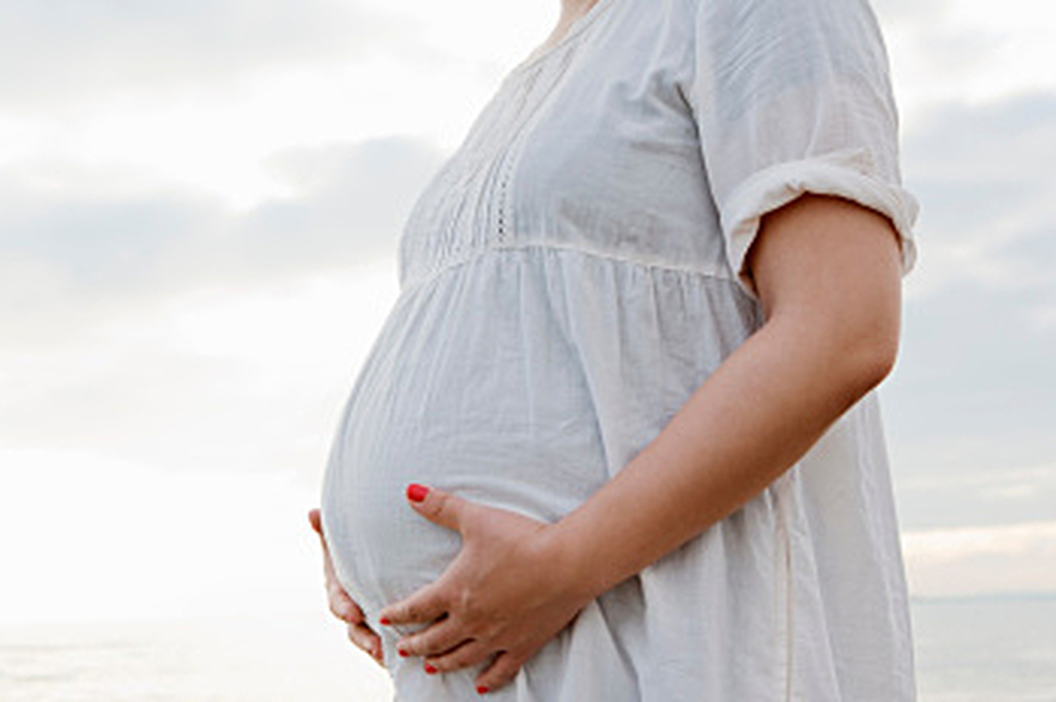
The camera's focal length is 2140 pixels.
Straight-line distance, the sleeve cuff located at (809,183) to pixel (630,173): 0.16 m.
From the lens, the sleeve cuff is about 1.50 m away.
Judging by eye, pixel (809,567) is 1.59 m from the camera.
The 3D distance between pixel (809,567) and pixel (534,403) comes to 0.24 m.
